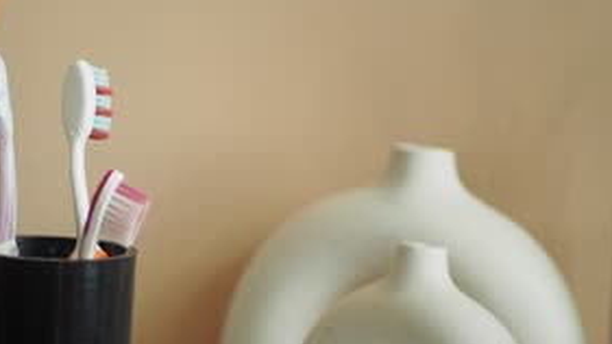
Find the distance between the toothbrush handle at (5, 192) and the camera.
26.7 inches from the camera.
